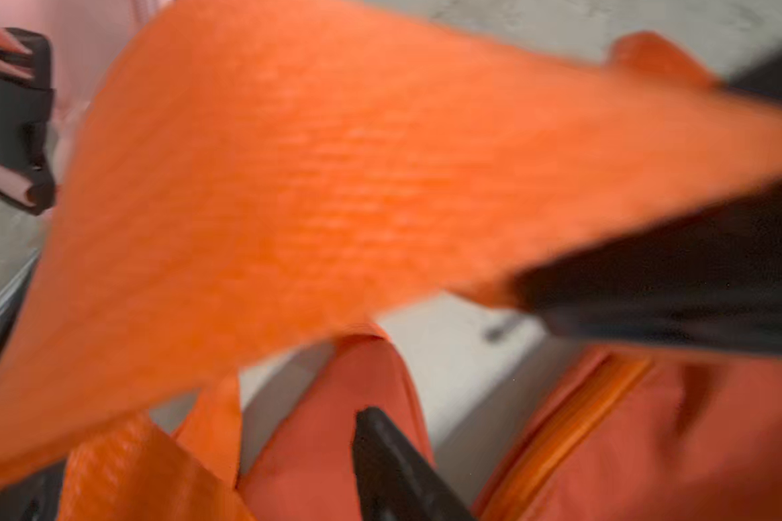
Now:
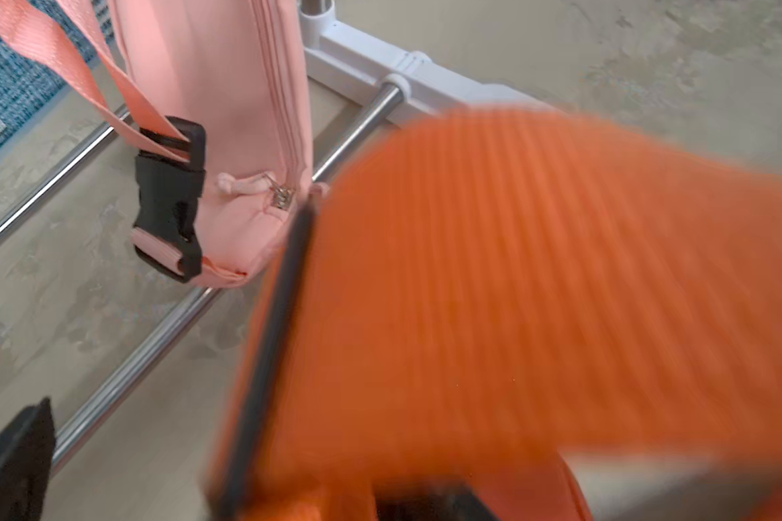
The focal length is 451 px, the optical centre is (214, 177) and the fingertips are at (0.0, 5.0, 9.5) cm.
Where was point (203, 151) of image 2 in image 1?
[49, 66]
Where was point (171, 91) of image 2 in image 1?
[29, 10]
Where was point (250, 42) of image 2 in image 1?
out of view
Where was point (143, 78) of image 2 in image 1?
out of view
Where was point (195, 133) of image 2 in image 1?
[38, 45]
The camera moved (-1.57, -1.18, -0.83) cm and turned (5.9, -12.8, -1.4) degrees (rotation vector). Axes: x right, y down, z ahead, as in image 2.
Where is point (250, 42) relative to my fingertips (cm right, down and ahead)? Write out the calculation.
Match in image 1: out of view, so can't triangulate
Depth by eye ≈ 25.2 cm
Right of the camera ≈ 2.0 cm
Down from the camera ≈ -7.1 cm
From the fingertips = (right, down, depth) − fingertips = (2.0, -7.1, 25.2) − (0.0, 5.0, 9.5) = (2.0, -12.1, 15.7) cm
Between the fingers? no
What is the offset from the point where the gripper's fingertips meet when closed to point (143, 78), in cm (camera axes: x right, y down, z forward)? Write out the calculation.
Match in image 1: out of view, so can't triangulate
Depth by eye ≈ 30.2 cm
Right of the camera ≈ -4.7 cm
Down from the camera ≈ -6.2 cm
From the fingertips = (right, down, depth) − fingertips = (-4.7, -6.2, 30.2) − (0.0, 5.0, 9.5) = (-4.7, -11.2, 20.7) cm
Between the fingers? no
